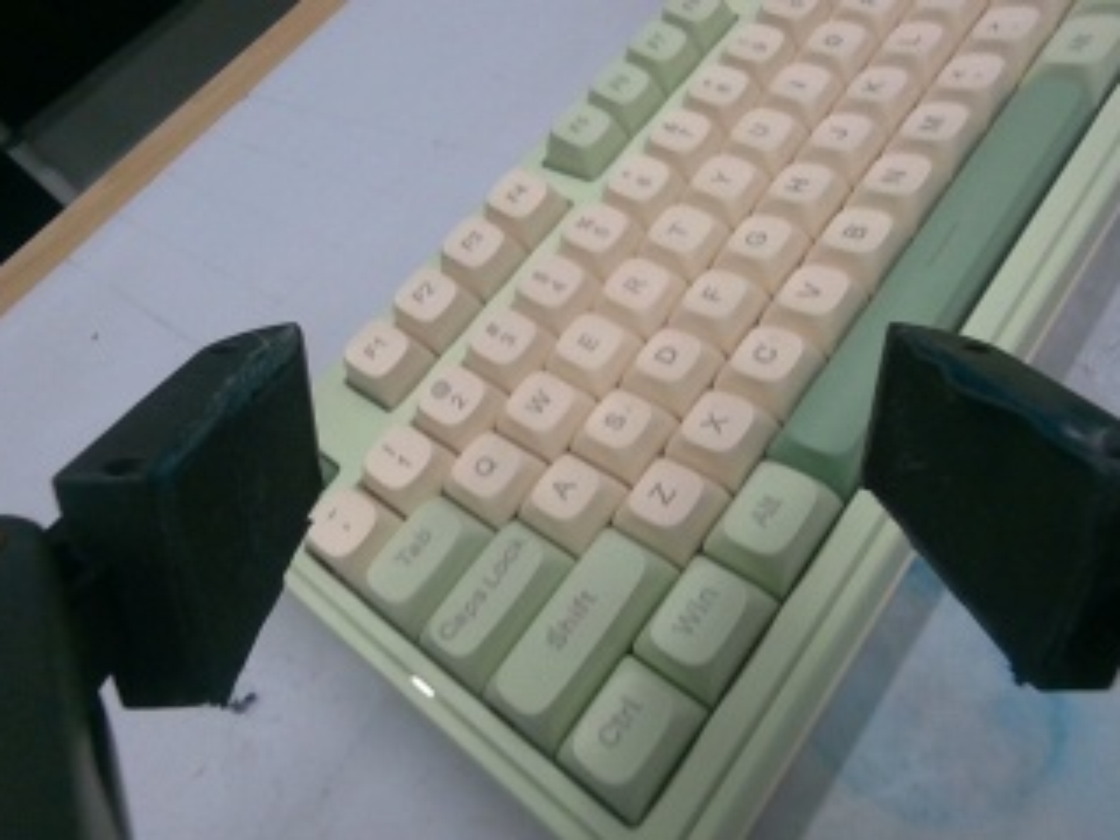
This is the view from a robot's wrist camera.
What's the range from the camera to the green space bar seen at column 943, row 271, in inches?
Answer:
roughly 6.2 inches
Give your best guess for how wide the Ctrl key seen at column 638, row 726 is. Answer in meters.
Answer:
roughly 0.016 meters
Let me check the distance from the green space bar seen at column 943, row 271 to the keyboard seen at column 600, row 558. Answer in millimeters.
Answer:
roughly 93 millimeters
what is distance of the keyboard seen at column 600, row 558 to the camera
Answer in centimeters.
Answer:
roughly 14.7 centimeters
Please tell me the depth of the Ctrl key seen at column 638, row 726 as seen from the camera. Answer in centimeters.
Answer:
roughly 12.8 centimeters
